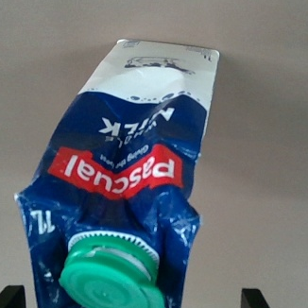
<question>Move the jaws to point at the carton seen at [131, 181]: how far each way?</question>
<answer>Left by 0.0 cm and up by 5.6 cm.</answer>
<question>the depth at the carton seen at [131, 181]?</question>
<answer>Roughly 13.5 cm.</answer>
